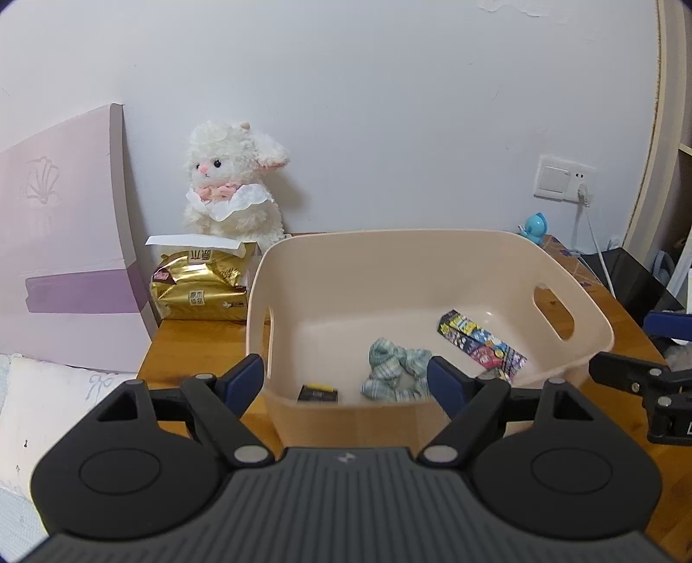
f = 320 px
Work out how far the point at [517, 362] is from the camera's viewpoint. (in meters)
Approx. 0.308 m.
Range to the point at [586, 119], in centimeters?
Approx. 47.9 cm.
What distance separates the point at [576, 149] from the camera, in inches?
Approx. 20.5 in.
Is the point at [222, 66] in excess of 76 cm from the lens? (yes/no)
No.
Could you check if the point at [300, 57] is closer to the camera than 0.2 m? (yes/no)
No.
